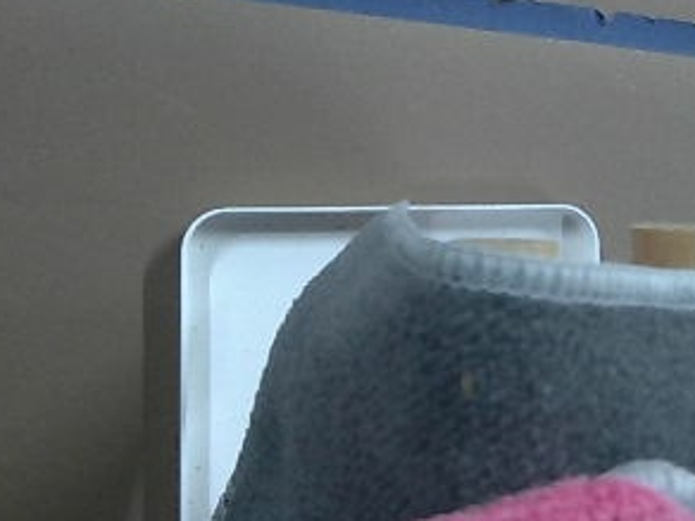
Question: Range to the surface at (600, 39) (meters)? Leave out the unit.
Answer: 0.293

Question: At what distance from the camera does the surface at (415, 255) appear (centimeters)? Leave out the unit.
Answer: 16.0

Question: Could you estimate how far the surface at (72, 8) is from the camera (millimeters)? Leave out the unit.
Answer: 267

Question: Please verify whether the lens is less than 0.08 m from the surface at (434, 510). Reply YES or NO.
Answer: NO

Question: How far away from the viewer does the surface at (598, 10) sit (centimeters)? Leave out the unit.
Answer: 29.3

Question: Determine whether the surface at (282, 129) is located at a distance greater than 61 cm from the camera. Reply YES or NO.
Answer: NO

